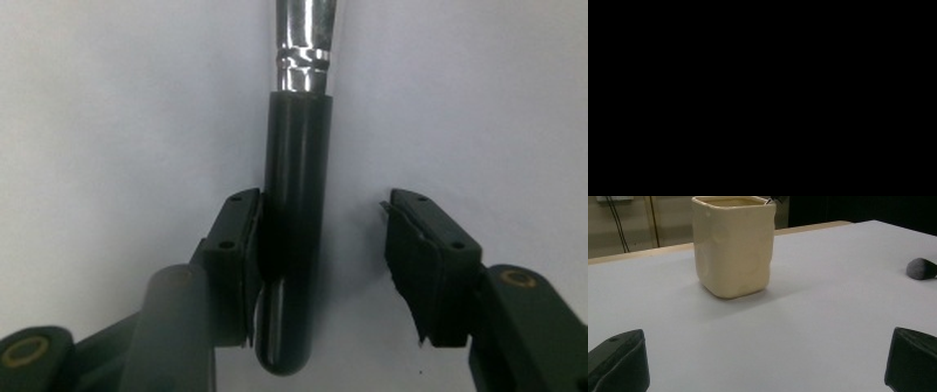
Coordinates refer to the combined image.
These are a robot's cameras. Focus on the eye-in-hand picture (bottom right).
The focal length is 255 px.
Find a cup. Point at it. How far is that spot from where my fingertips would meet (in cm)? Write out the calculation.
Where the fingertips would meet: at (763, 338), depth ≈ 11.4 cm
Cup: at (733, 244), depth ≈ 27.5 cm
Ahead = object depth - fingertip depth = 27.5 - 11.4 = 16.1 cm
Right of the fingertips ≈ -1.8 cm
Down from the fingertips ≈ -9.2 cm
Straight-line distance = √(ahead² + right² + down²) = √(16.1² + (-1.8)² + (-9.2)²) = 18.6 cm
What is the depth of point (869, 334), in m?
0.269
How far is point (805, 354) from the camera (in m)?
0.242
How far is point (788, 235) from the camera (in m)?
0.561
